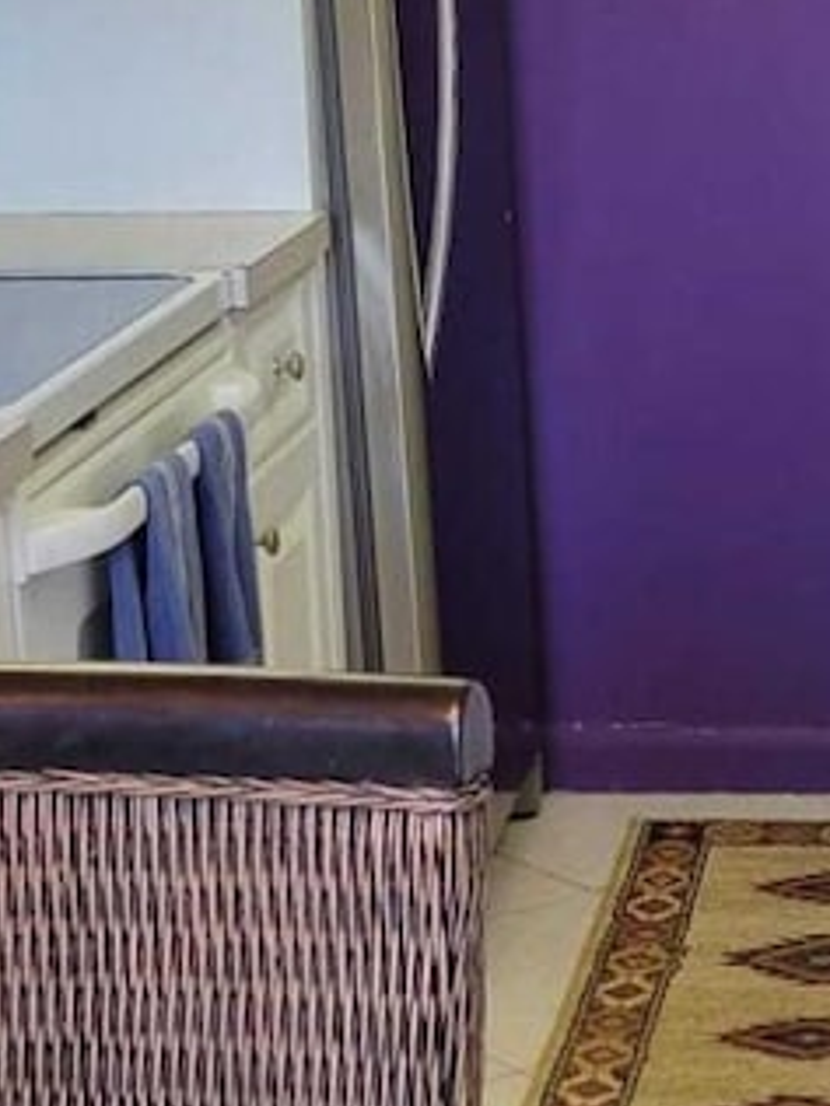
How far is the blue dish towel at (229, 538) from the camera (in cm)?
344.5
